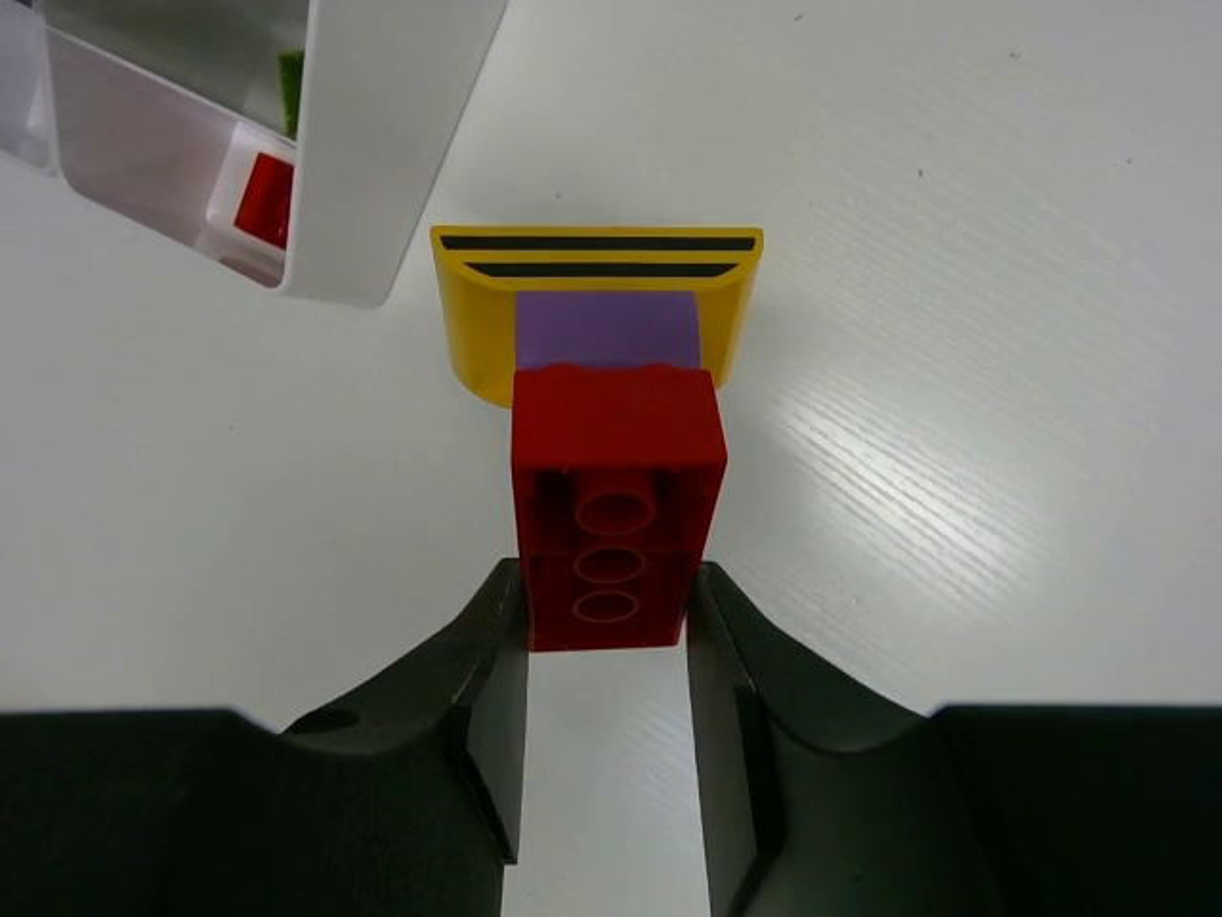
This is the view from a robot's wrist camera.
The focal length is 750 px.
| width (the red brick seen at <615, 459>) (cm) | 3.0 |
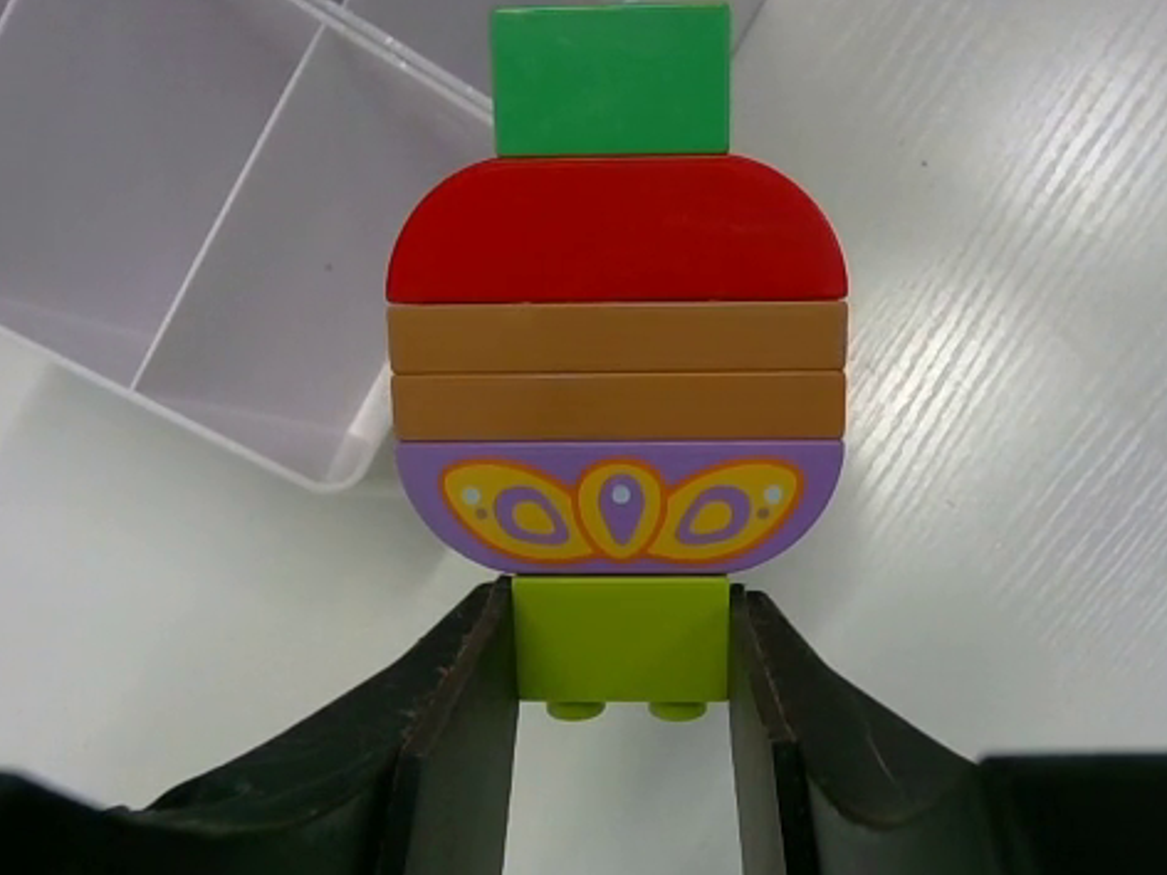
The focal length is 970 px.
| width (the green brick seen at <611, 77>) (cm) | 1.9 |
